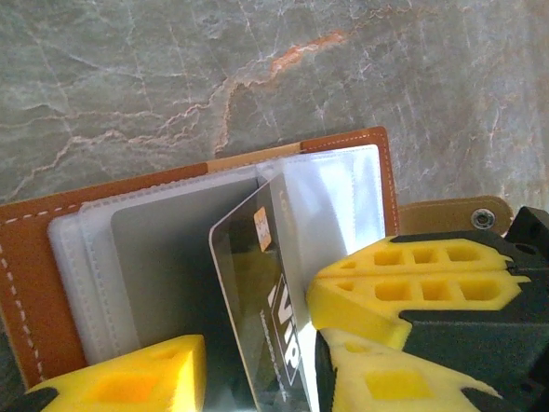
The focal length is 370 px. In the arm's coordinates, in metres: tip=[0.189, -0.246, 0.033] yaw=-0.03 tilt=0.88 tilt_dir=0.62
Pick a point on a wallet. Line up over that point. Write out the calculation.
Wallet: pixel (12, 279)
Where the gripper would land: (257, 348)
Gap right in the image ≈ -0.050 m
Gap up in the image ≈ 0.022 m
Image right, in the arm's axes = (cos(yaw), sin(yaw)) = (cos(-0.03), sin(-0.03)) = (1.000, -0.030)
Image up, in the arm's axes = (-sin(yaw), cos(yaw)) = (0.030, 1.000)
Move = gap right × image right + gap up × image up = -0.050 × (1.000, -0.030) + 0.022 × (0.030, 1.000) = (-0.049, 0.024) m
Goal = tip + move = (0.189, -0.246) + (-0.049, 0.024) = (0.140, -0.222) m
Length of the move = √((-0.049)² + 0.024²) = 0.055 m
Lined up already (within 0.02 m)? 0.055 ≥ 0.02, so no
